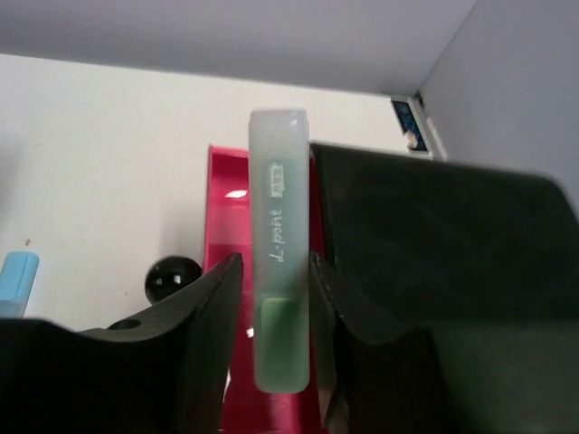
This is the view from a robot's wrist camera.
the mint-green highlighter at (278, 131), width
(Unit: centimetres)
2.1 centimetres.
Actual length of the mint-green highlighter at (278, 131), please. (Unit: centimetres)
10.9 centimetres.
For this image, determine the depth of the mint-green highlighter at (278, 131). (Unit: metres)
0.129 metres.
